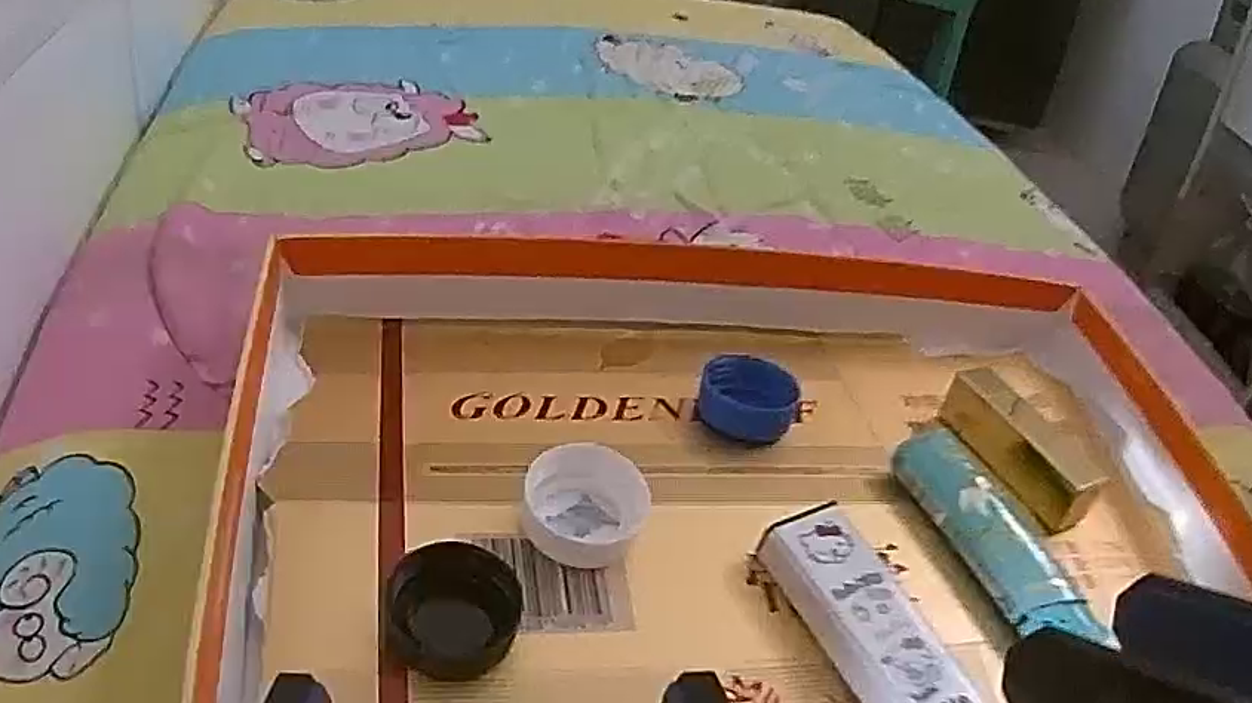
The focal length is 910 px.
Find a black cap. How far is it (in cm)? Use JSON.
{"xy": [456, 608], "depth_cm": 19.9}
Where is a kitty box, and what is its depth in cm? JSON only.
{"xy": [878, 650], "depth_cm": 19.4}
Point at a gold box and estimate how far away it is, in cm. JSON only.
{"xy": [1027, 427], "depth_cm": 25.1}
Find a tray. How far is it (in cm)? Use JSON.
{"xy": [810, 439], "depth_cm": 26.4}
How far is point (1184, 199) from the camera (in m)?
1.166
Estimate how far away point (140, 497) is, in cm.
23.0
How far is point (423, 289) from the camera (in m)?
0.282
